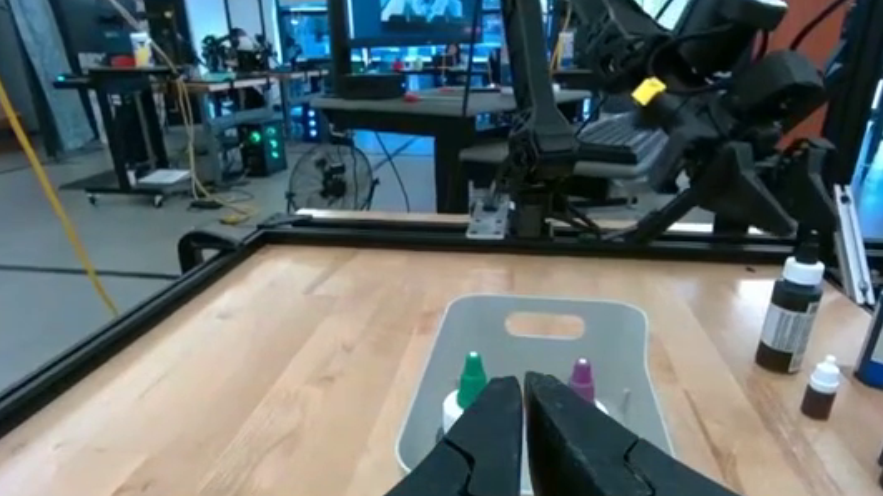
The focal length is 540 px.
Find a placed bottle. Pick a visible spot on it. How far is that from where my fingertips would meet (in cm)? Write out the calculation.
Where the fingertips would meet: at (518, 387), depth: about 11.0 cm
Placed bottle: at (799, 288), depth: about 42.9 cm
Ahead = object depth - fingertip depth = 42.9 - 11.0 = 31.9 cm
Right of the fingertips: about 25.5 cm
Down from the fingertips: about -2.3 cm
Total distance = sqrt(ahead^2 + right^2 + down^2) = sqrt(31.9^2 + 25.5^2 + (-2.3)^2) = 40.9 cm
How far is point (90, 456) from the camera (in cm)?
35.7
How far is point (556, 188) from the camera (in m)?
0.72
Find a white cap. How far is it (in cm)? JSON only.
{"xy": [823, 381], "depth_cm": 39.5}
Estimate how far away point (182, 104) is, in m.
3.54
